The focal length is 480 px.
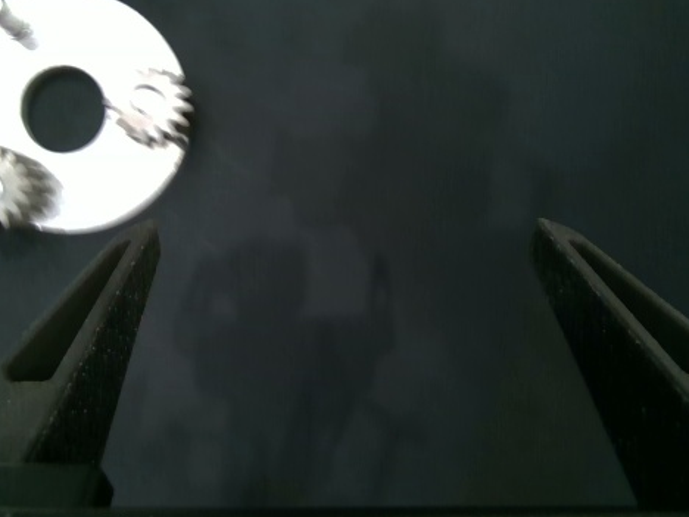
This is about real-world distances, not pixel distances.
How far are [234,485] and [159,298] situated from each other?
0.405ft

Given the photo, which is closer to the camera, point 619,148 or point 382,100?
point 382,100

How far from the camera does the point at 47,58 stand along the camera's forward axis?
252mm

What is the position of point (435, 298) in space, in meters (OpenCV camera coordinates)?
(0.054, 0.024, 0.300)

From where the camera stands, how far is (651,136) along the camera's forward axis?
31.6cm

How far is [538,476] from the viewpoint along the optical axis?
315mm

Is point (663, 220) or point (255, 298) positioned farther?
point (663, 220)

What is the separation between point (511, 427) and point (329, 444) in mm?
116

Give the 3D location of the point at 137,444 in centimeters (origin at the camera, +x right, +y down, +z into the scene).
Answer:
(-12.5, 11.2, 27.7)

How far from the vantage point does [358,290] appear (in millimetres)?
293

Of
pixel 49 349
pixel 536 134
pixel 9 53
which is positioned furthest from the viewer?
pixel 536 134

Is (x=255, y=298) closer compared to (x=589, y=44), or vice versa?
(x=255, y=298)

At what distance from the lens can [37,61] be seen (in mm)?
251

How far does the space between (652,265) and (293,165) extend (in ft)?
0.773

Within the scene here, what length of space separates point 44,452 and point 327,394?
23.8 centimetres

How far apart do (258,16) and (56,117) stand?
0.429 ft

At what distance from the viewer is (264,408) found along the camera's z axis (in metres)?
0.288

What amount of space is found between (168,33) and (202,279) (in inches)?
5.71

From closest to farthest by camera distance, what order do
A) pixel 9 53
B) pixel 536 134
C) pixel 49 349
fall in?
pixel 49 349
pixel 9 53
pixel 536 134

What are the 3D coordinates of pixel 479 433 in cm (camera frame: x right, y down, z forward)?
(8.3, 11.0, 30.8)

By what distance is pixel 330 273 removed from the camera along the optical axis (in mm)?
290

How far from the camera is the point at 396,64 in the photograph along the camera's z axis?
29.0 centimetres

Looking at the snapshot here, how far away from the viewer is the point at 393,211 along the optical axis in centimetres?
29.4
